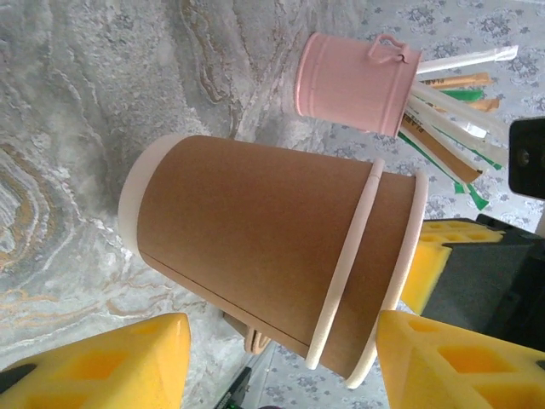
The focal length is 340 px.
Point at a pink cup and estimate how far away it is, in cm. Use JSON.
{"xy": [354, 83], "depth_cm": 33.4}
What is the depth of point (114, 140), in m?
0.149
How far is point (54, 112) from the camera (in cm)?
12.0
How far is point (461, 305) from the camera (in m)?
0.152
